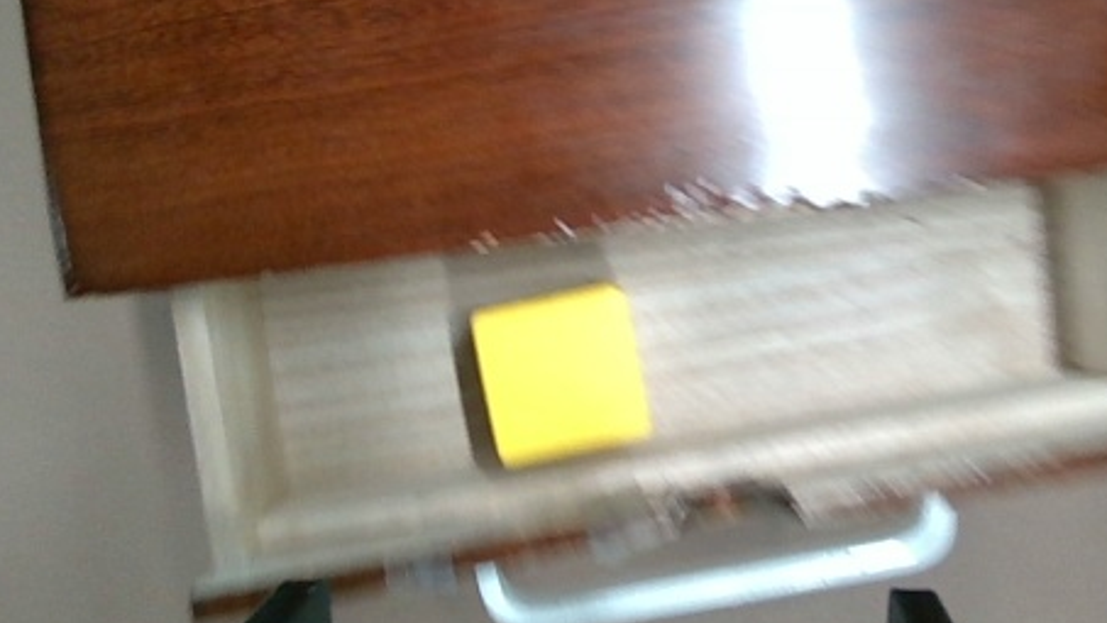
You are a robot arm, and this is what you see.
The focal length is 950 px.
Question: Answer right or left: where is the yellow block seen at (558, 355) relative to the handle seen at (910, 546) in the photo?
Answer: left

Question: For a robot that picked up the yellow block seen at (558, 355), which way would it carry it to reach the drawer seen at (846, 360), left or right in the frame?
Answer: right

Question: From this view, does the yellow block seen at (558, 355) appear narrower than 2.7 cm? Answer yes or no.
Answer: No.

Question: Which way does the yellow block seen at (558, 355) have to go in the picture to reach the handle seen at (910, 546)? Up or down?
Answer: down

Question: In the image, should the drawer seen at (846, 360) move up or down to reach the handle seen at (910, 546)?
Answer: down

